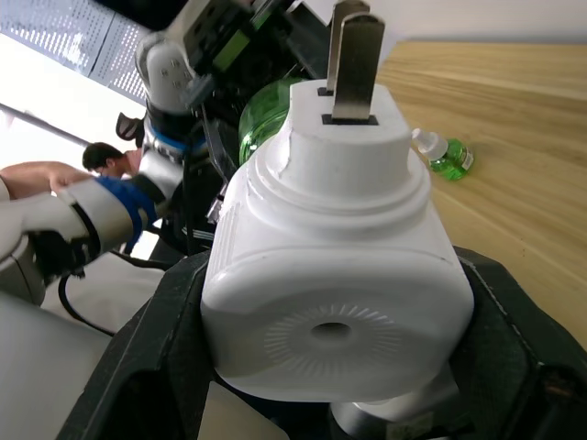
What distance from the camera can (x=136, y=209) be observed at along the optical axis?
31.6 cm

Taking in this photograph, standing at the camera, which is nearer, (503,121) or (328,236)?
(328,236)

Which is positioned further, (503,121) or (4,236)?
(503,121)

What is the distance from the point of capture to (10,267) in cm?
24.5

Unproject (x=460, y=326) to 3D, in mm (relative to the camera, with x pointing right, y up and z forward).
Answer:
(33, -21, 71)

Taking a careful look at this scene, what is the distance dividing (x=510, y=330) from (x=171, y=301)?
0.203ft

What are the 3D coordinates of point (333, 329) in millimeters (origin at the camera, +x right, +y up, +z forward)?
(8, -23, 76)

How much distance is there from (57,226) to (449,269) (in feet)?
0.96

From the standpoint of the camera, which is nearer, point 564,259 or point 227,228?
point 227,228

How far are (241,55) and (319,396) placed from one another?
0.14 metres

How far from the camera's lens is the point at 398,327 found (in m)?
0.07

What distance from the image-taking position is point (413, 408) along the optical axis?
355mm

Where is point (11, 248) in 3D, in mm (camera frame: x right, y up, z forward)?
(-199, -20, 248)

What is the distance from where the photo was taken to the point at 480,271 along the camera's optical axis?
0.07m

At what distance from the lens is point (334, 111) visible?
66mm

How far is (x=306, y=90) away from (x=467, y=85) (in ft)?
1.74

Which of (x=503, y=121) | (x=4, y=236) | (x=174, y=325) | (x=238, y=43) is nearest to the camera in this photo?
(x=174, y=325)

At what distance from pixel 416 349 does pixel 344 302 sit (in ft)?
0.08

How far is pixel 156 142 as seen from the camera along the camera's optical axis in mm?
317

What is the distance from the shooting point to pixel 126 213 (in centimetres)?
30.7

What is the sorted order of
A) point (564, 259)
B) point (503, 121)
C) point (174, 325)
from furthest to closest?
1. point (503, 121)
2. point (564, 259)
3. point (174, 325)

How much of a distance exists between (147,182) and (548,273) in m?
0.38

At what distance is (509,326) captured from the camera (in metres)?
0.06
